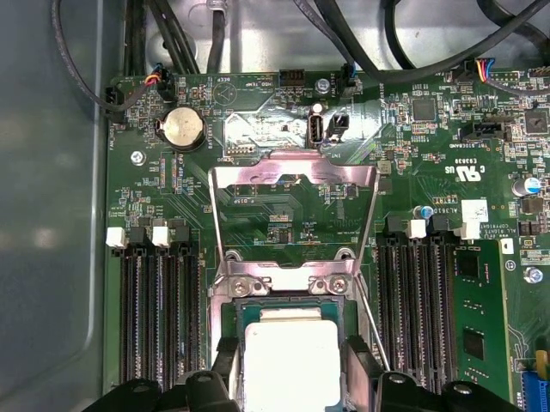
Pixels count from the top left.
Input: Find the depth of the surface at column 97, row 223. Round it. Write numbers in words.
Output: sixteen centimetres
Input: Between the surface at column 247, row 305 and the surface at column 285, row 48, what's closest to the camera?
Output: the surface at column 247, row 305
Input: Who's farther from the camera here, the surface at column 227, row 363 or the surface at column 503, row 102?
Output: the surface at column 503, row 102
Input: What depth would a depth sensor at the camera report for the surface at column 110, row 81? Round it. Write numbers in words.
Output: eighteen centimetres
Input: Camera-to-surface at column 468, row 240 range? Round it. Write numbers in words.
Output: fifteen centimetres
